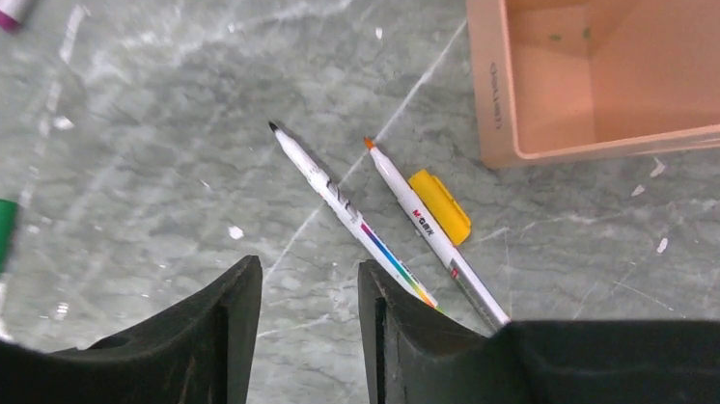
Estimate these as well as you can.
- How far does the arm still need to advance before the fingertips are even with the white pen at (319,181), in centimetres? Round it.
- Around 7 cm.
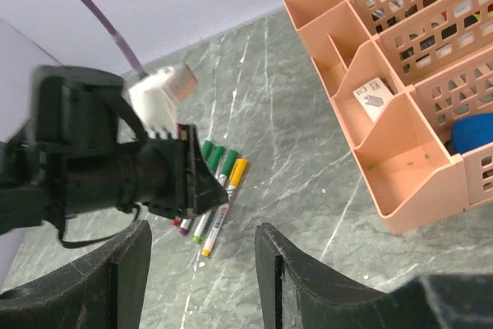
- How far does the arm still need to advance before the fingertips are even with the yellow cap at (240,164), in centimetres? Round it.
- Around 26 cm.
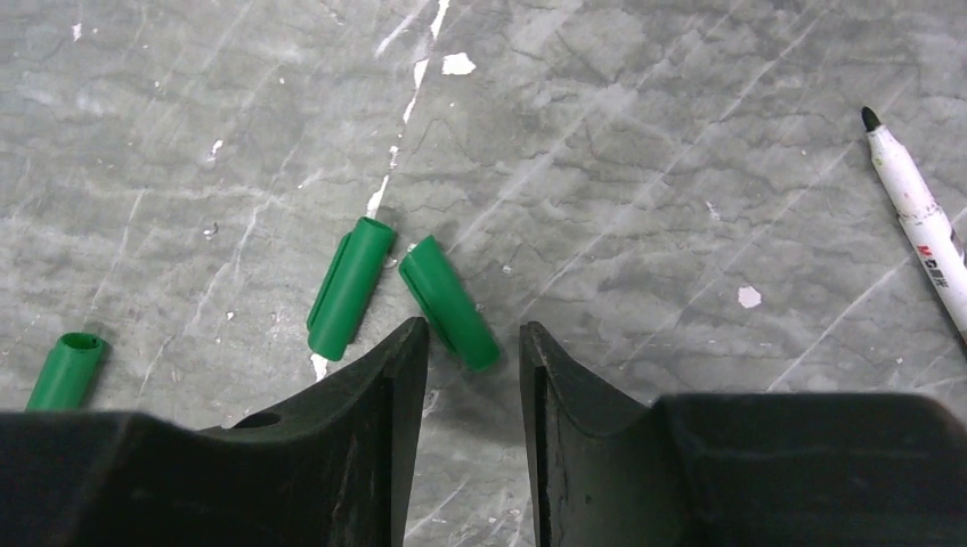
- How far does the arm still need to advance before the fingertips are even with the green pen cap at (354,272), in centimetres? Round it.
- Around 1 cm.
